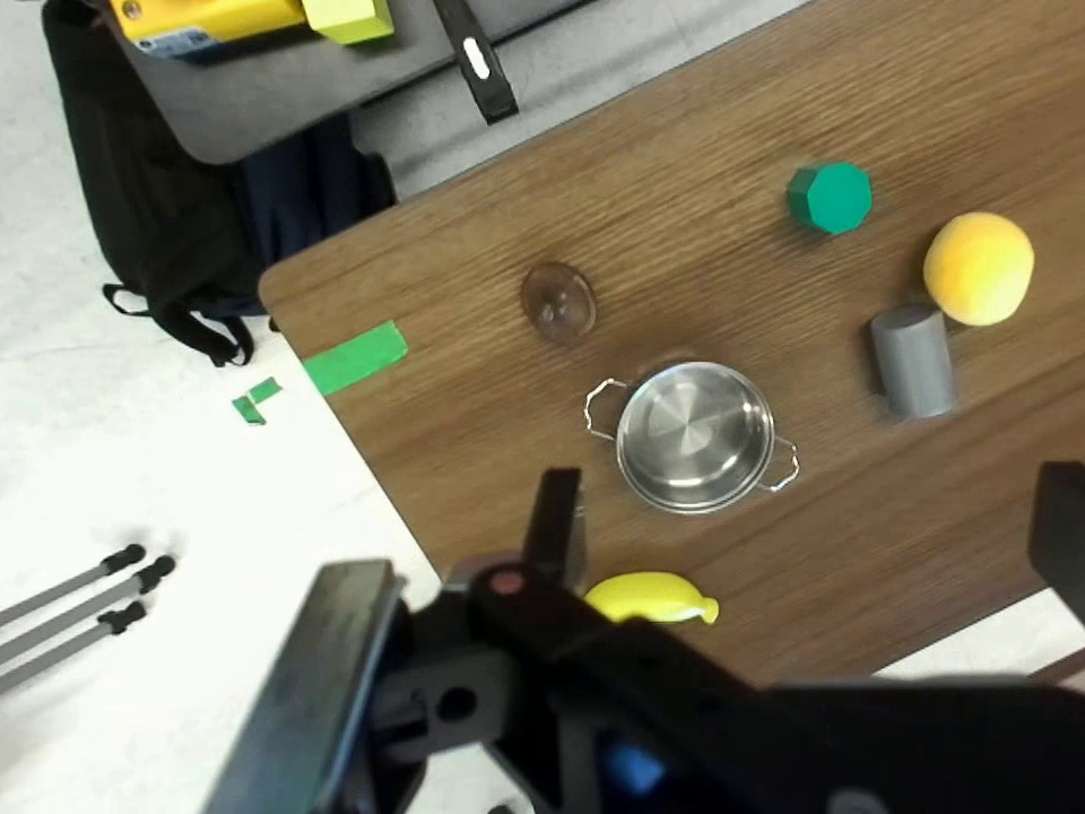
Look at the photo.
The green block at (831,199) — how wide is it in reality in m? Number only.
0.05

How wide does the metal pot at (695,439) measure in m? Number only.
0.10

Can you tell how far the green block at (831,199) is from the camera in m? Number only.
0.47

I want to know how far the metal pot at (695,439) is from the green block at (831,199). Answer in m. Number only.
0.17

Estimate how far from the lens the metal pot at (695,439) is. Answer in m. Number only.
0.54

